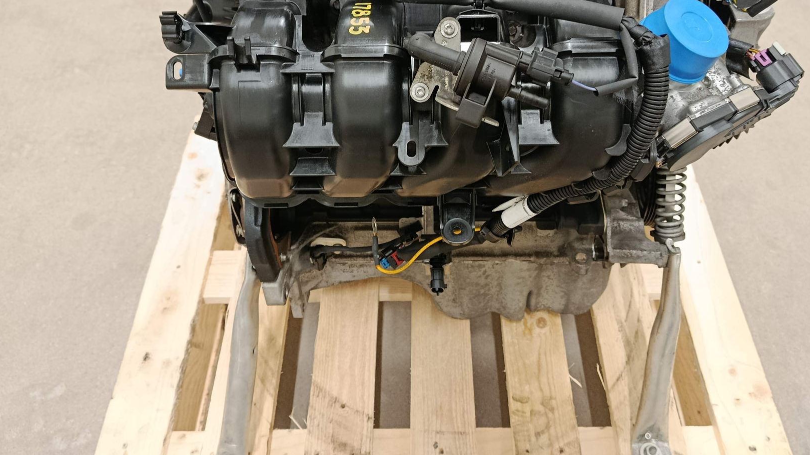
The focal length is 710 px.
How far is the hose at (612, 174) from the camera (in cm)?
58.3
